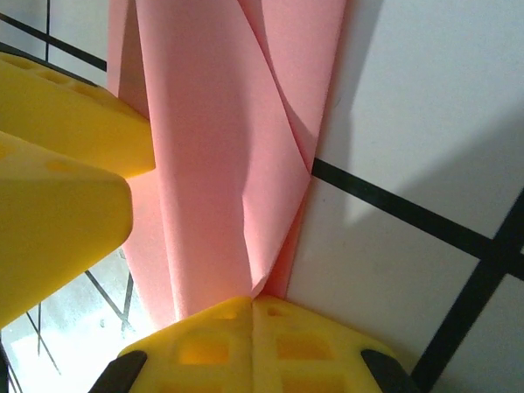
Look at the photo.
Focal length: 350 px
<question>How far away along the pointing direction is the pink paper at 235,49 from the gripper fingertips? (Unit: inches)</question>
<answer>Around 0.8 inches to go.</answer>
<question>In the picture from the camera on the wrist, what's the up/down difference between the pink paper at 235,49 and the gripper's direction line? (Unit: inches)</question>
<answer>Moving 2.6 inches up aligns it.</answer>
